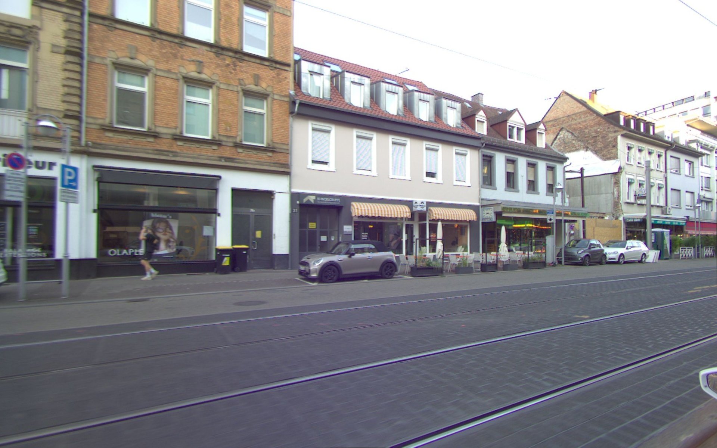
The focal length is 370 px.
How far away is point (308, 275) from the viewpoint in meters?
13.8

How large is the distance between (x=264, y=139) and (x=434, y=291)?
1068 centimetres

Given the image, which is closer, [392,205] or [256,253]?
[256,253]

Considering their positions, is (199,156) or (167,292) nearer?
(167,292)

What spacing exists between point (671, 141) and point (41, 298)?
48490 mm

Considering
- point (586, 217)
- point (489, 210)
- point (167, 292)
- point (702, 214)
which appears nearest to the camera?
point (167, 292)

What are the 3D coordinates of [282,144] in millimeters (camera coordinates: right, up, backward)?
(-3545, 3535, -16468)

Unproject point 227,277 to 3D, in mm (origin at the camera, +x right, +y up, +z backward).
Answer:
(-4640, -1704, -12728)

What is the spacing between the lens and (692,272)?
1372 centimetres

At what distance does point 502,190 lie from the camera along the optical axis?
79.4 feet

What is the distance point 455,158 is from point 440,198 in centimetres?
284

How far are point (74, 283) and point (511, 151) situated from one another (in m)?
24.2

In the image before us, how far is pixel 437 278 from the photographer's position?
1270 centimetres

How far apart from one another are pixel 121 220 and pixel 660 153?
45.9m

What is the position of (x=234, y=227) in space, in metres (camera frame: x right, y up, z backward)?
(-5.43, -0.04, -15.79)

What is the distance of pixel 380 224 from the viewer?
2560 cm

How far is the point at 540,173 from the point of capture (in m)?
26.5

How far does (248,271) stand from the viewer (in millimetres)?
14172

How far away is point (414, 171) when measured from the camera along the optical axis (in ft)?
67.1

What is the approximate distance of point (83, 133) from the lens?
12788 millimetres

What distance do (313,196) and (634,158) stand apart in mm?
32382

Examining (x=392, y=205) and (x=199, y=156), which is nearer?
(x=199, y=156)

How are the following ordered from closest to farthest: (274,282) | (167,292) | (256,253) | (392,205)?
(167,292) → (274,282) → (256,253) → (392,205)
